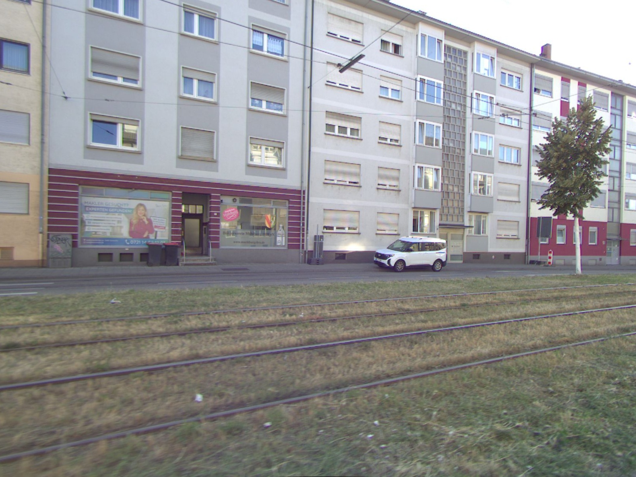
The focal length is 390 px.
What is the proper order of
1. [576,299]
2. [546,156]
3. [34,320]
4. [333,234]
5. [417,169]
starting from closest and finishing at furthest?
[34,320] < [576,299] < [546,156] < [333,234] < [417,169]

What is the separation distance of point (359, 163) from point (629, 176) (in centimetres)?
2994

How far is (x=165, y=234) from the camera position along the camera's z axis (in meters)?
19.1

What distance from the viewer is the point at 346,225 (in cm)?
2373

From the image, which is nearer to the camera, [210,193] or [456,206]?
[210,193]

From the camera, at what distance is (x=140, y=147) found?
1834 centimetres

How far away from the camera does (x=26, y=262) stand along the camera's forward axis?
16.4m

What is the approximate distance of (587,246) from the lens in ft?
112

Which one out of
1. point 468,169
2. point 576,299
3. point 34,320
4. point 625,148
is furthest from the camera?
point 625,148

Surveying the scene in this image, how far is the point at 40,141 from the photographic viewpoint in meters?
16.6

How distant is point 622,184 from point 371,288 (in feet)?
122

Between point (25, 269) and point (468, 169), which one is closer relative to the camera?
point (25, 269)

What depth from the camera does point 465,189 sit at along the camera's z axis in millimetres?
27866

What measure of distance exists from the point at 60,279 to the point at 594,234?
130 feet

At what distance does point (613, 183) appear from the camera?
3637 cm

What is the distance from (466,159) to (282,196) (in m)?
14.4

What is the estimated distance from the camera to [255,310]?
26.3 feet

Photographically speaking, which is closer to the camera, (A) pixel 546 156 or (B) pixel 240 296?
(B) pixel 240 296

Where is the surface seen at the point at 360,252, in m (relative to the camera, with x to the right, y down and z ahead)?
(2.63, 0.81, 24.06)

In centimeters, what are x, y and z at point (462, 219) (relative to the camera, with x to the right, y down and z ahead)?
(1032, -132, 2781)

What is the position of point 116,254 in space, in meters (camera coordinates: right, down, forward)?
(-9.13, 0.70, 17.91)

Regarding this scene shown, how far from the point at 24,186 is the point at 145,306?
1232cm

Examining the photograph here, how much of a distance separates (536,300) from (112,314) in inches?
378
